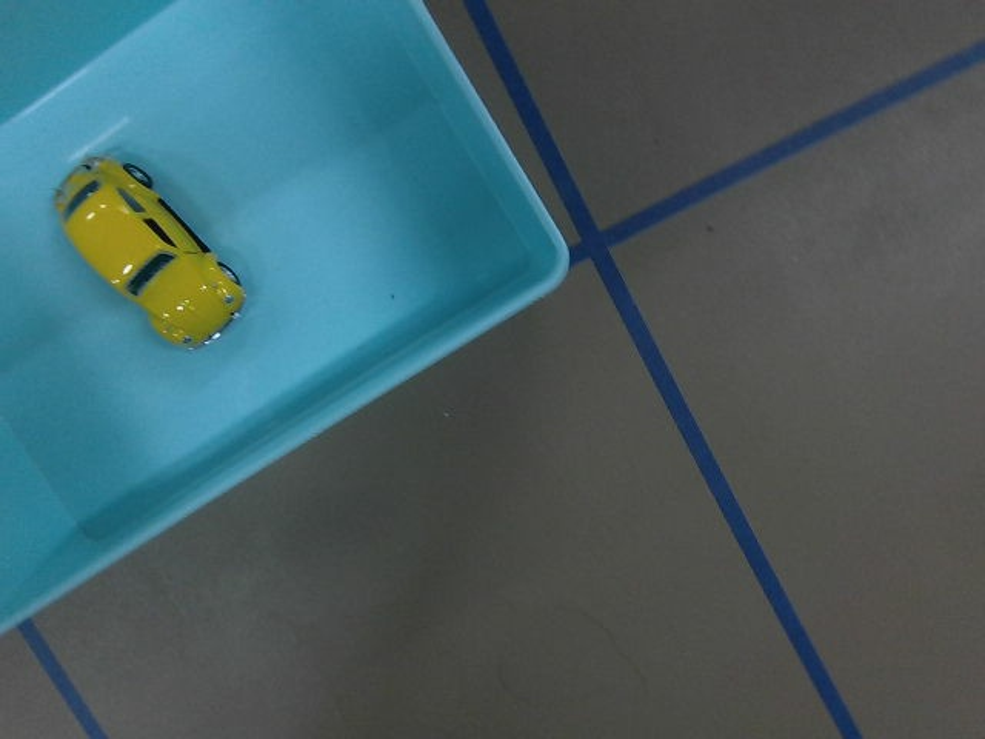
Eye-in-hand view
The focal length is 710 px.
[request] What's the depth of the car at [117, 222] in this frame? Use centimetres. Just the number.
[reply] 35.7
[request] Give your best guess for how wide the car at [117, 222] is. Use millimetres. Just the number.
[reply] 49
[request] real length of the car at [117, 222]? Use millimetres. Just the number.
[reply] 112
